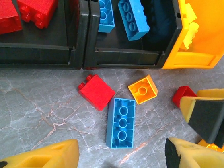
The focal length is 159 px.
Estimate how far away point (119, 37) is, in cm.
24.7
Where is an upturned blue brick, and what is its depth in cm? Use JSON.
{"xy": [121, 122], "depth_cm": 21.4}
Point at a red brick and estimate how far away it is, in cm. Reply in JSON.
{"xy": [97, 91], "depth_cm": 20.7}
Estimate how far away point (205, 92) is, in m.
0.276
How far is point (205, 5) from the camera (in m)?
0.284
